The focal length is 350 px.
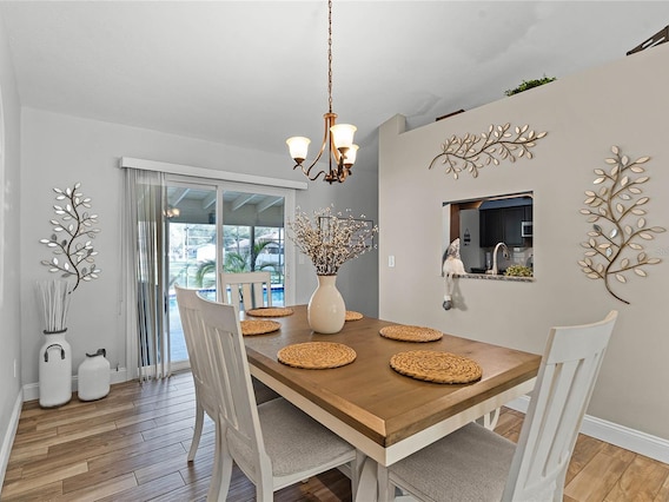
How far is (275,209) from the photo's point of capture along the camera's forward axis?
4180 millimetres

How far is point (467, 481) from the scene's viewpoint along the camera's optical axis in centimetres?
111

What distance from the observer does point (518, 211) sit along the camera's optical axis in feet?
8.98

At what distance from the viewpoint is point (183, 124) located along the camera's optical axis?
10.7 feet

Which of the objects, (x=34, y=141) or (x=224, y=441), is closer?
(x=224, y=441)

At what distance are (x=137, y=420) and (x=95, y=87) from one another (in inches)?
97.5

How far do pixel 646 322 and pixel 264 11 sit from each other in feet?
9.70

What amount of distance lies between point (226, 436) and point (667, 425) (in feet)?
8.03

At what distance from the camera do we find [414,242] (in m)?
3.41

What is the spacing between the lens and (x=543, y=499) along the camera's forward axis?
43.0 inches

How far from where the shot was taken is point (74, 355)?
2913mm

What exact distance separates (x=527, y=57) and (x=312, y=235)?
2.36 metres

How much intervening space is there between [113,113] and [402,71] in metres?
2.47

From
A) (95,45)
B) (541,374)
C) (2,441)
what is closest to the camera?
(541,374)

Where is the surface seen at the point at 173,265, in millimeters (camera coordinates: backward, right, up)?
(-3435, -1611, -147)

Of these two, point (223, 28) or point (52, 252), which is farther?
point (52, 252)

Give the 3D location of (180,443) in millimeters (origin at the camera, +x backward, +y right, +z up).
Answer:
(-2122, -951, -1187)

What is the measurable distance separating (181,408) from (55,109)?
2.62m

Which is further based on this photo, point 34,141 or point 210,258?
point 210,258

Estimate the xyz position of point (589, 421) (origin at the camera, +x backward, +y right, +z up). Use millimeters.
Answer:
(-2373, 1669, -1118)

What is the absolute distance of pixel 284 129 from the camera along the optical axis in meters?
3.58

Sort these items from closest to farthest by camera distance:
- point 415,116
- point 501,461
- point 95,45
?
point 501,461 < point 95,45 < point 415,116

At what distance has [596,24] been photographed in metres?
2.45
